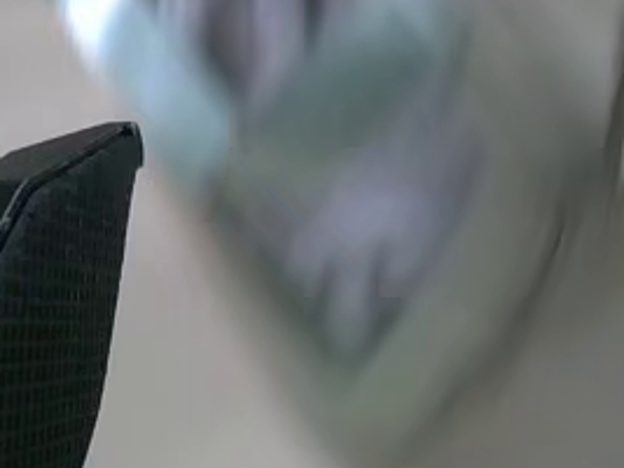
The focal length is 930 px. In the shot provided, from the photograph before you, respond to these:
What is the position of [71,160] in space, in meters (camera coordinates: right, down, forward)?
(-0.022, -0.007, 0.085)

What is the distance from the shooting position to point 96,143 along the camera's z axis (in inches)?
3.64

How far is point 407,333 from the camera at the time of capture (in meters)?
0.235

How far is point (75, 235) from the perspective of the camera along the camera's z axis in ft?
0.275

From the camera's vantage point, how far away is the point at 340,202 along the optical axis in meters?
0.237

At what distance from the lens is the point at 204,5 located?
259 mm

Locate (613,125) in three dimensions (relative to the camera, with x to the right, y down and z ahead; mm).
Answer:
(61, -22, 183)

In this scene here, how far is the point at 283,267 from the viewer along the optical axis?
26.6 centimetres

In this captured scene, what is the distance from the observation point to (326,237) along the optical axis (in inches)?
9.82

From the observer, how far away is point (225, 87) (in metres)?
0.250

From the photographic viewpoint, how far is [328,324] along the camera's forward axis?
262mm

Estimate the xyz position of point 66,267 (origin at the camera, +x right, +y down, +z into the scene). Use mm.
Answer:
(-21, 3, 82)
